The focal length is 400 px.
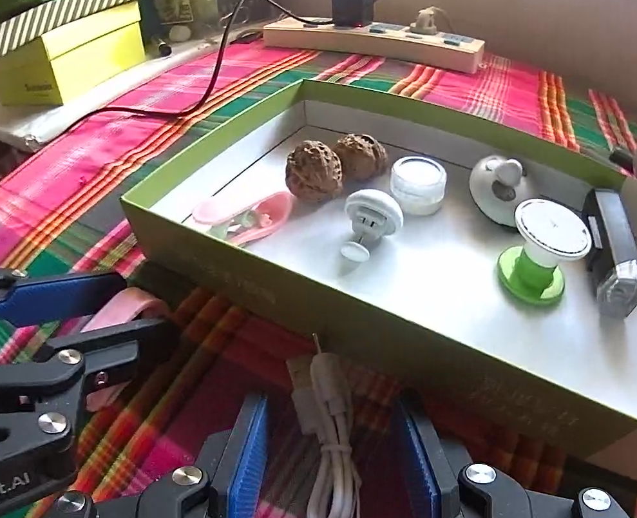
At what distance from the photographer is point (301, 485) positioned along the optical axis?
105 mm

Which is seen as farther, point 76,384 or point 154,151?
point 154,151

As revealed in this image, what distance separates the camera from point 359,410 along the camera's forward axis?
12.2 centimetres

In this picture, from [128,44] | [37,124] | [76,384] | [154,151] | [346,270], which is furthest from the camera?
[128,44]

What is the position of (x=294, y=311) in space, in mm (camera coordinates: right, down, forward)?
(-8, 17, 131)

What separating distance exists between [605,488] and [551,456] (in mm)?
26

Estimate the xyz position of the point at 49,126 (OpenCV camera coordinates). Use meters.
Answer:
(-0.289, -0.151, 0.341)

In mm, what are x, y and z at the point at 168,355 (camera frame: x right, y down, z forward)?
(-56, 35, 136)

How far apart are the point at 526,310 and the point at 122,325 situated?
0.152 m

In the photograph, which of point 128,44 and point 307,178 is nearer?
point 307,178

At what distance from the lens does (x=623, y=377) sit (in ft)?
0.391

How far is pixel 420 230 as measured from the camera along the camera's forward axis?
0.588ft

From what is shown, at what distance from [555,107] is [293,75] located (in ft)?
0.813

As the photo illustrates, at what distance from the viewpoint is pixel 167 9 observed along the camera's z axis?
1.669 feet

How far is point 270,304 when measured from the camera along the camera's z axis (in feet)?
0.449

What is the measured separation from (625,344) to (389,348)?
0.110m

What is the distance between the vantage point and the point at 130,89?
0.375m

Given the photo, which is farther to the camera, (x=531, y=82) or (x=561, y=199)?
(x=531, y=82)

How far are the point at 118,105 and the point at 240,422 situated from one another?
0.345 metres

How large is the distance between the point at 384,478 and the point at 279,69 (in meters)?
0.364

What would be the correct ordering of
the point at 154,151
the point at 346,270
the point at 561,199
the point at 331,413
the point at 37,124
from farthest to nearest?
the point at 37,124, the point at 154,151, the point at 561,199, the point at 346,270, the point at 331,413

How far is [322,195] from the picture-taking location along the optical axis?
184 millimetres

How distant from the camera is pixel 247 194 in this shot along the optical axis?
0.203 meters
